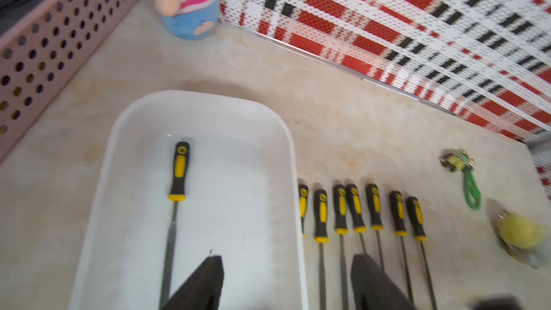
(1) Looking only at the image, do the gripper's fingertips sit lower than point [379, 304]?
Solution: no
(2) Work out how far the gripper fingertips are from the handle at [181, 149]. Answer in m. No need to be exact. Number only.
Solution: 0.20
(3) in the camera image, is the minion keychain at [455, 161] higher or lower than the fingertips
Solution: higher
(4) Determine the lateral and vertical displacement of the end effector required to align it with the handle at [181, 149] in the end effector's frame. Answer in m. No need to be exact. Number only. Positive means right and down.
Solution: (-0.12, 0.03)
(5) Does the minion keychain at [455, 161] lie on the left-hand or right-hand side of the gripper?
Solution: right
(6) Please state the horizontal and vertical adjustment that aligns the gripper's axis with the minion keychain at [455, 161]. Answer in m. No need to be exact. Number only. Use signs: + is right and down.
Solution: (0.32, 0.12)
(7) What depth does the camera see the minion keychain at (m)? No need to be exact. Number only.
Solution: 0.41
